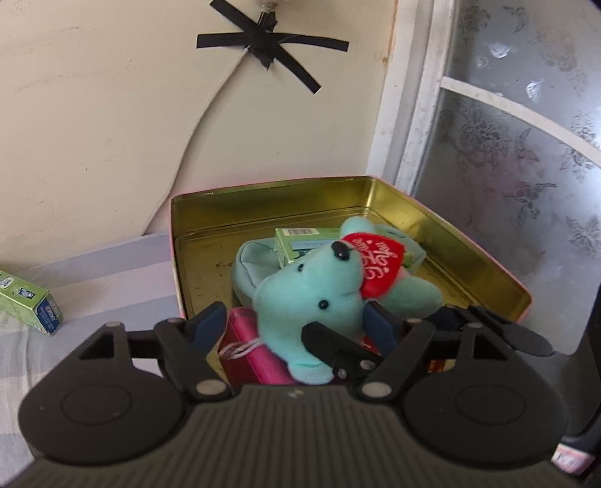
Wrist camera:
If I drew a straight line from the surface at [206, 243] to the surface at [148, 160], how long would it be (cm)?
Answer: 13.0 cm
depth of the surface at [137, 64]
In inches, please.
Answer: 9.0 in
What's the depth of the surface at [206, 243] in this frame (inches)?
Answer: 13.4 in
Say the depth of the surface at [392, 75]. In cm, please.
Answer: 41.2 cm
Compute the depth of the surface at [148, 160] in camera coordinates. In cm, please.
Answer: 30.4 cm
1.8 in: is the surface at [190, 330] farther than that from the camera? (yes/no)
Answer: Yes
